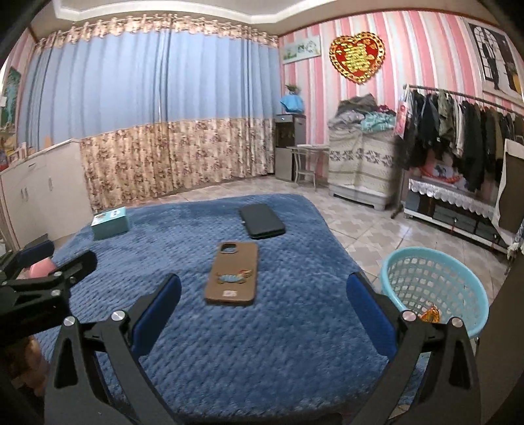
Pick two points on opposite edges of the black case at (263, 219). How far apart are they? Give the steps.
Actual span ≈ 8.2 cm
Edges: (244, 225), (277, 216)
Span in the image = sqrt((277 - 244)^2 + (225 - 216)^2) = 34 px
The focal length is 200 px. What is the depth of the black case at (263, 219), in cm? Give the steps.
Distance from the camera = focal length * actual span / span in the image = 200 * 8.2 / 34 = 48.2 cm
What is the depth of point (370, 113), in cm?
169.4
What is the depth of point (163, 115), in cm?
203.9
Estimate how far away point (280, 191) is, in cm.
250.4
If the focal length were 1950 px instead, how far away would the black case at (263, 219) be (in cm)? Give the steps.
Distance from the camera = focal length * actual span / span in the image = 1950 * 8.2 / 34 = 470.3 cm
